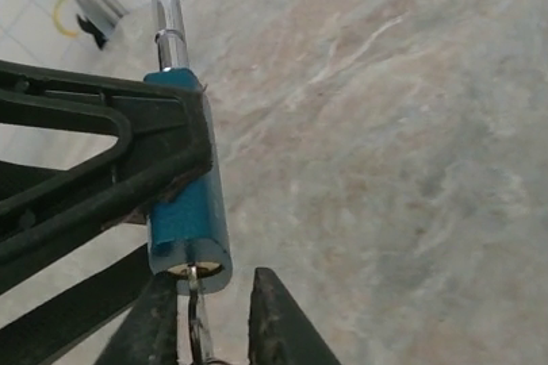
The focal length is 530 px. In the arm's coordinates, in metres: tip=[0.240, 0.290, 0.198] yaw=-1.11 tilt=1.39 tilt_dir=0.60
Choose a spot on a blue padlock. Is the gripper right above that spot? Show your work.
Blue padlock: at (187, 227)
Going straight down, the gripper lands at: (214, 299)
Offset right in the image ≈ 0.006 m (as if seen from straight overhead; perspective puts the point's pixel left of the landing spot)
Offset up in the image ≈ 0.005 m
Image right, in the arm's axes = (cos(yaw), sin(yaw)) = (cos(-1.11), sin(-1.11)) = (0.445, -0.896)
Image up, in the arm's axes = (-sin(yaw), cos(yaw)) = (0.896, 0.445)
Move = offset right × image right + offset up × image up = 0.006 × (0.445, -0.896) + 0.005 × (0.896, 0.445) = (0.007, -0.003) m
New position = tip + move = (0.240, 0.290) + (0.007, -0.003) = (0.247, 0.287) m
Length of the move = √(0.007² + (-0.003)²) = 0.008 m
Lined up (within 0.02 m)? 0.008 < 0.02, so yes
